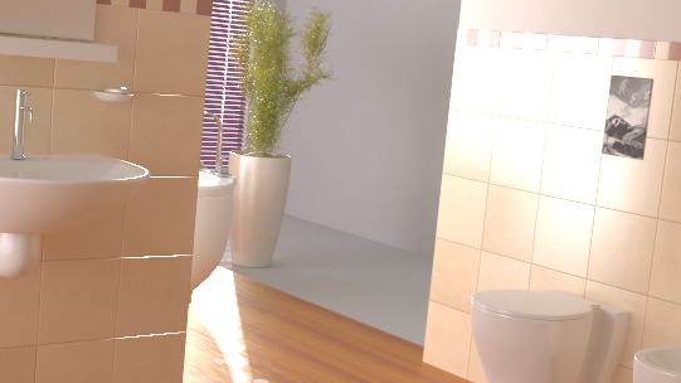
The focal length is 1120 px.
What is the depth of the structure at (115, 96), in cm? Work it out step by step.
Edges: (94, 93), (133, 93)
Physical size ≈ 12.1 cm
Apparent size = 133 - 94 = 39 px
Depth = focal length · physical size / apparent size = 1120 · 12.1 / 39 = 347.5 cm
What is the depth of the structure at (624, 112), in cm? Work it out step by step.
Edges: (631, 76), (621, 156)
Physical size ≈ 28.0 cm
Apparent size = √((631 - 621)² + (156 - 76)²) = 81 px
Depth = focal length · physical size / apparent size = 1120 · 28.0 / 81 = 387.2 cm
